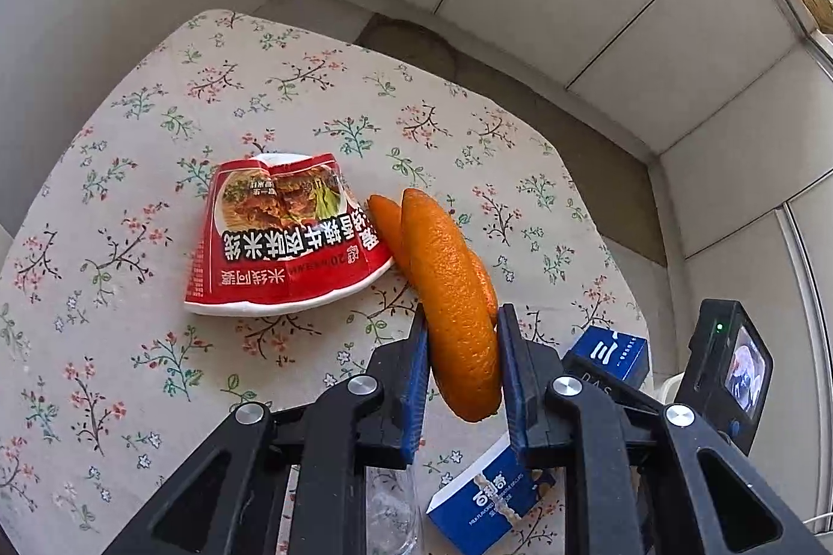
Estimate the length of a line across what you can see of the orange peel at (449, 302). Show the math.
Physical span ≈ 2.0 cm
Edge pixels: (424, 309), (486, 294)
Span in pixels = √((486 − 424)² + (309 − 294)²) = 64 px
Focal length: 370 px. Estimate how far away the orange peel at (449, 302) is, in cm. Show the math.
Distance = focal length × physical span / span in pixels = 370 × 2.0 / 64 = 11.6 cm
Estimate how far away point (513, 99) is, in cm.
91.4
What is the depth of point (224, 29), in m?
0.28
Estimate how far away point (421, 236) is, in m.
0.13
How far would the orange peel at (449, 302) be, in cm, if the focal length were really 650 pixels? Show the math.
Distance = focal length × physical span / span in pixels = 650 × 2.0 / 64 = 20.3 cm
